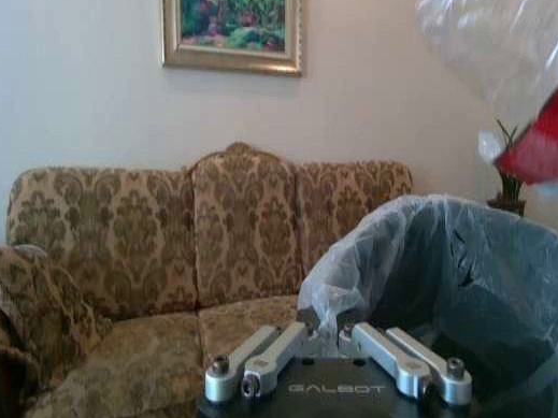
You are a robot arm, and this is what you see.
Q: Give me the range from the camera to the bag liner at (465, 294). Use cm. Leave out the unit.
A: 25.8
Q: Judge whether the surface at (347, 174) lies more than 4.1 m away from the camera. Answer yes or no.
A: No
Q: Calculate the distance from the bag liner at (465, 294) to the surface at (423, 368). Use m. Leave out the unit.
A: 0.142
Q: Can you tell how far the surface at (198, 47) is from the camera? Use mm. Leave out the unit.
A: 1964
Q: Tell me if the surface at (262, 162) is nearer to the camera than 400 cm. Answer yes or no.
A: Yes
